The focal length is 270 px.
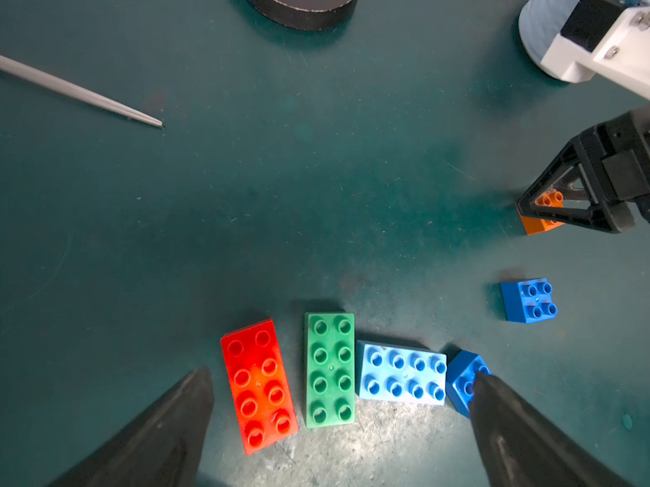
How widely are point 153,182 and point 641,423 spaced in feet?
1.49

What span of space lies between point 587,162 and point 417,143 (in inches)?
4.70

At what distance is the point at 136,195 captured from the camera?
7.50 inches

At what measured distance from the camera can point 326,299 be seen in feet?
0.66

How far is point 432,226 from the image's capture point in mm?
227

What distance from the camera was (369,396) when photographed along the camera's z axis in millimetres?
178

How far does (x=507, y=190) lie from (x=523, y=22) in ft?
0.60

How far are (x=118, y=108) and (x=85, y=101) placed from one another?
0.072 ft

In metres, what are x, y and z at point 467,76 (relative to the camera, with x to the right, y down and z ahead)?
(0.144, -0.158, 0.263)

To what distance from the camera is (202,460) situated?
0.567ft

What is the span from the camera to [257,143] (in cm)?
21.2

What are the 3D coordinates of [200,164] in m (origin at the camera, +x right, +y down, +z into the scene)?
(-0.088, -0.053, 0.201)

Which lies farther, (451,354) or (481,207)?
(481,207)

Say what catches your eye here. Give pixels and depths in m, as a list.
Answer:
- red brick [258, 386]: 0.166 m
- blue square brick [461, 373]: 0.193 m

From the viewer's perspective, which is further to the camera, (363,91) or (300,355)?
(363,91)

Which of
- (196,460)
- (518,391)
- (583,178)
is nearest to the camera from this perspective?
(196,460)

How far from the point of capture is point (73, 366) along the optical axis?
16.9 cm

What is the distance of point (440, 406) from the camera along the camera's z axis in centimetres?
20.4
